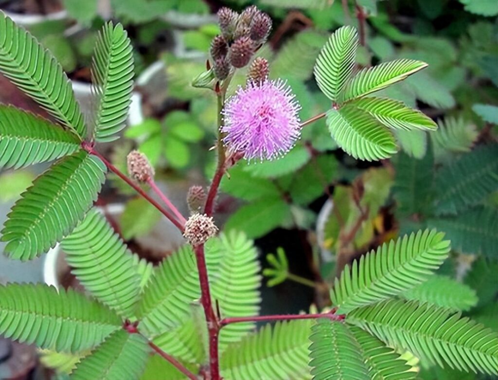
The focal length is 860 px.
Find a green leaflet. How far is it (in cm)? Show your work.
Location: (112, 81)
Edge pixels: (109, 140), (111, 23)
Span in pixels = √((111 - 109)² + (140 - 23)²) = 117 px
Real span ≈ 2.9 cm
Distance from the camera = focal length × real span / span in pixels = 860 × 2.9 / 117 = 21.3 cm
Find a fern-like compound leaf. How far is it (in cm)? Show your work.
Location: (234, 281)
Edge pixels: (230, 231), (238, 340)
Span in pixels = √((238 - 230)² + (340 - 231)²) = 109 px
Real span ≈ 3.6 cm
Distance from the camera = focal length × real span / span in pixels = 860 × 3.6 / 109 = 28.4 cm
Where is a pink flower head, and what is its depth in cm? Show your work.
Location: (262, 120)
Edge pixels: (240, 151), (286, 84)
Span in pixels = √((286 - 240)² + (151 - 84)²) = 81 px
Real span ≈ 2.0 cm
Distance from the camera = focal length × real span / span in pixels = 860 × 2.0 / 81 = 21.2 cm
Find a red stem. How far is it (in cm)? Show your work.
Location: (280, 317)
Edge pixels: (220, 321), (344, 316)
Span in pixels = √((344 - 220)² + (321 - 316)²) = 124 px
Real span ≈ 3.3 cm
Distance from the camera = focal length × real span / span in pixels = 860 × 3.3 / 124 = 22.9 cm
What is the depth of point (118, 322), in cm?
23.6
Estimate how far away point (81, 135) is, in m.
0.210
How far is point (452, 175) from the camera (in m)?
0.314
